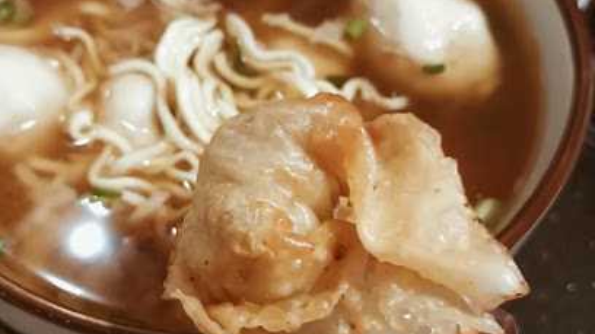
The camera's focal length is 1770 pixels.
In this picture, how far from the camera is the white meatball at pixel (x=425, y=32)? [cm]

Approx. 38.8 centimeters.

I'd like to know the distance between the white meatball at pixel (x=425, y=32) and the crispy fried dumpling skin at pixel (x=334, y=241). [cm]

Approx. 9.5 centimeters.

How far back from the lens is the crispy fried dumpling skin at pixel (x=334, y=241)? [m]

Approx. 0.306 meters.

